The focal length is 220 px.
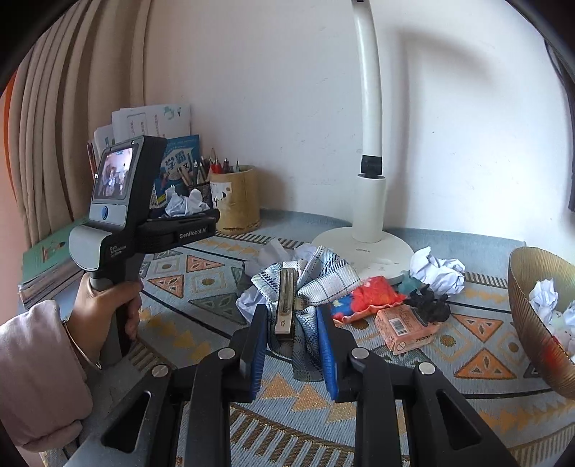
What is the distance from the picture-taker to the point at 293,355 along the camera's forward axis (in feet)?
0.354

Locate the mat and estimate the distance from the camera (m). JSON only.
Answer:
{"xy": [201, 284], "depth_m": 0.273}

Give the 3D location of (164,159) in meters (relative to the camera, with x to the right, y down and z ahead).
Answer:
(-0.259, -0.182, 0.379)

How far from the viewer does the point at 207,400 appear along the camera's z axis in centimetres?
5.2

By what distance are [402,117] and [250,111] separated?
0.951ft

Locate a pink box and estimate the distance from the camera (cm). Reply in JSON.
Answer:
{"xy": [406, 327], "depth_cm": 16.9}

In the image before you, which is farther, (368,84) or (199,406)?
(368,84)

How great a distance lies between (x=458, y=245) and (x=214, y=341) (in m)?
0.404

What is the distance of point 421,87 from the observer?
0.241m

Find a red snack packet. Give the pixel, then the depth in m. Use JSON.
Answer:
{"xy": [374, 296], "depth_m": 0.201}

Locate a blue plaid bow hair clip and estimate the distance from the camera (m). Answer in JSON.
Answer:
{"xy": [306, 284], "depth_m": 0.131}

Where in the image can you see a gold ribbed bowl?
(536, 323)

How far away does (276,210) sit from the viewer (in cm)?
46.3

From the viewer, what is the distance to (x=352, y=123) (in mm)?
324

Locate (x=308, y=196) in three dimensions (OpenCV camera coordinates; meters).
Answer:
(0.036, -0.098, 0.420)

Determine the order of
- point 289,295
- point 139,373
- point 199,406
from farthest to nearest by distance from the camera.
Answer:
point 139,373 > point 289,295 > point 199,406

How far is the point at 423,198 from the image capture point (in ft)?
1.068

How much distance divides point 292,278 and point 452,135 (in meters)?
0.355

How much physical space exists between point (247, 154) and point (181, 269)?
0.888ft

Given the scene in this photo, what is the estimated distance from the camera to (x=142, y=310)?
0.725ft

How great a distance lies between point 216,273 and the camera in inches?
11.62

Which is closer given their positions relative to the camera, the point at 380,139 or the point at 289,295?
the point at 289,295
